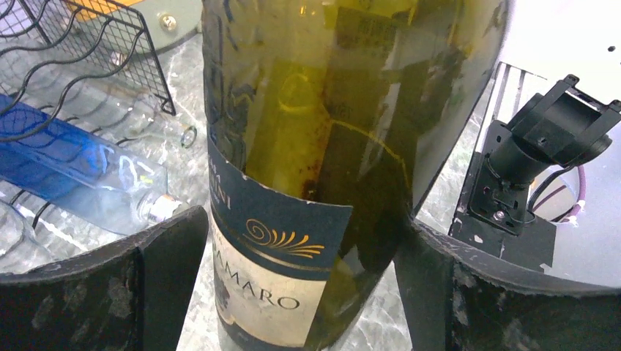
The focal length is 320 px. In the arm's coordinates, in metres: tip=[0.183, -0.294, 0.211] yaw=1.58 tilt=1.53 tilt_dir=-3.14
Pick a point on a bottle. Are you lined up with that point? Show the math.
Bottle: at (346, 80)
Going straight down, the gripper lands at: (277, 316)
Error right in the image ≈ 0.003 m
Error up in the image ≈ -0.017 m, after correcting for the viewing angle (in raw pixels, the point is above the landing spot)
Image right, in the arm's axes = (cos(yaw), sin(yaw)) = (cos(1.58), sin(1.58)) = (-0.009, 1.000)
Image up, in the arm's axes = (-sin(yaw), cos(yaw)) = (-1.000, -0.009)
Move = error right × image right + error up × image up = 0.003 × (-0.009, 1.000) + (-0.017) × (-1.000, -0.009) = (0.017, 0.003) m
Target = tip + move = (0.183, -0.294) + (0.017, 0.003) = (0.200, -0.291) m
Distance to move = √(0.017² + 0.003²) = 0.017 m
Lined up (within 0.02 m)? 0.017 < 0.02, so yes
